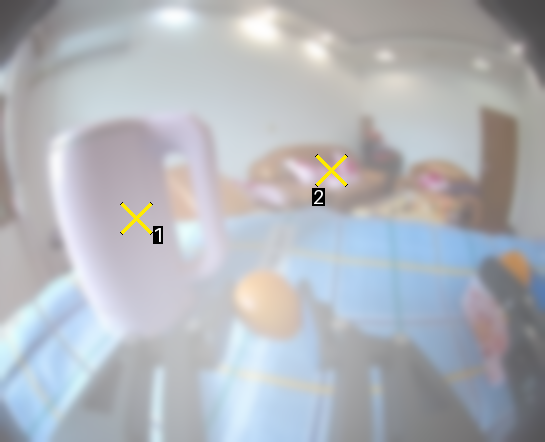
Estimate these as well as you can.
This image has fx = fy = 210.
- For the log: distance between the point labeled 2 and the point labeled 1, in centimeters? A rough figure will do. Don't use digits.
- Two hundred fifty-five centimetres.
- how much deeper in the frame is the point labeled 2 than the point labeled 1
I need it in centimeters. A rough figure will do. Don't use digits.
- Two hundred twenty-five centimetres.
